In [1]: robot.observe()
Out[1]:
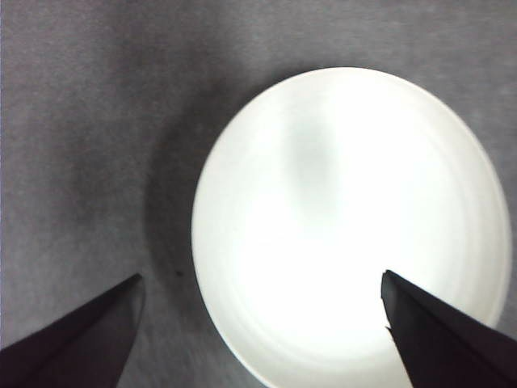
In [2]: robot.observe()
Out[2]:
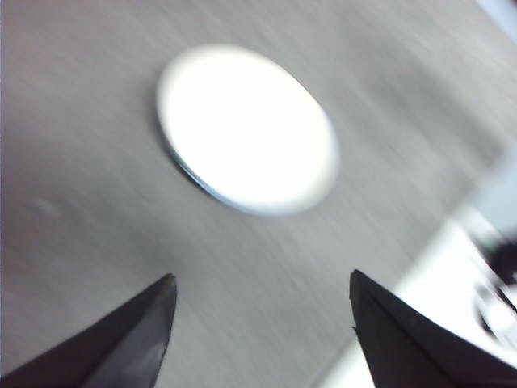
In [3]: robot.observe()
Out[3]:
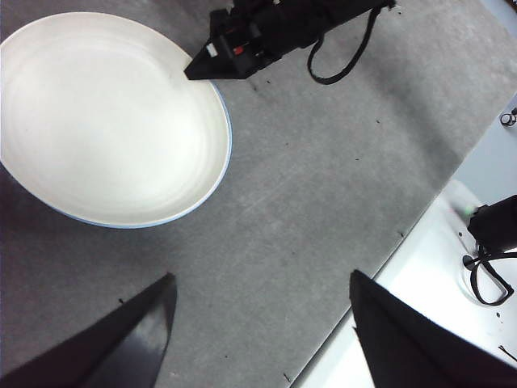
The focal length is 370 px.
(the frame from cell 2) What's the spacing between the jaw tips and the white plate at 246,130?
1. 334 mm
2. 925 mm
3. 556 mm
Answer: 1
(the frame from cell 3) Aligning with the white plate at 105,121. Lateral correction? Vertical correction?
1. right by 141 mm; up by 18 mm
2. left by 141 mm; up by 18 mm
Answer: 2
